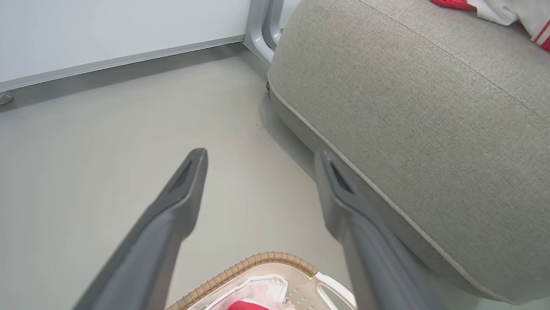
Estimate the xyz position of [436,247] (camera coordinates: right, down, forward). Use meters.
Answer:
(0.246, 0.141, 0.418)

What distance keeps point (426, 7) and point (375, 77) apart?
11.9cm

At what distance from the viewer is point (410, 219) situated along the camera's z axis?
43.7 cm

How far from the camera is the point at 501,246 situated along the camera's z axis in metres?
0.353

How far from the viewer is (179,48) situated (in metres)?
0.683

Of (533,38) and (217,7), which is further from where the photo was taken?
(217,7)

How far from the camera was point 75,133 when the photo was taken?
0.519 meters

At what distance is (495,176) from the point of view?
34.0 centimetres

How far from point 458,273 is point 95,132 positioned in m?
0.706

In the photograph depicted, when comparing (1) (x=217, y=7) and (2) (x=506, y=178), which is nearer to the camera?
(2) (x=506, y=178)

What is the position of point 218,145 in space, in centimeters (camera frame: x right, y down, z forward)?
(-12.8, -2.1, 60.0)

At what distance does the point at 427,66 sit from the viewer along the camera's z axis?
369mm

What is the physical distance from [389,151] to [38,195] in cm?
59.2

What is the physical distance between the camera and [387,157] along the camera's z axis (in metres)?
0.430

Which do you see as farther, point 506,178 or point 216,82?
point 216,82

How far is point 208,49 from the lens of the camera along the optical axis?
2.755ft

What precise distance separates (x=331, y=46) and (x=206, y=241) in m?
0.388
